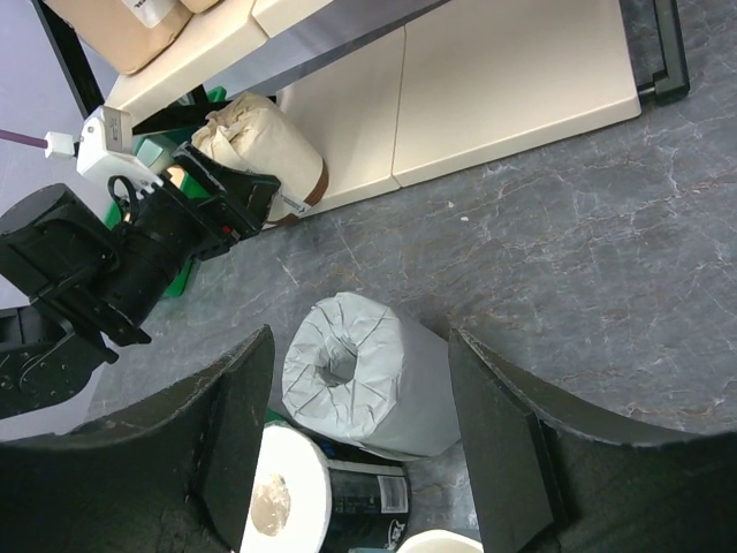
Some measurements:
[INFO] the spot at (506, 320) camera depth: 37.0 centimeters
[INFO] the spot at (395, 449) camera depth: 30.6 centimeters
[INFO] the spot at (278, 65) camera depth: 78.9 centimeters
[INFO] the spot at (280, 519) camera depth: 29.2 centimeters
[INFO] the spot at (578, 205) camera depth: 37.4 centimeters
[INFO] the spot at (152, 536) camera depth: 6.7 centimeters
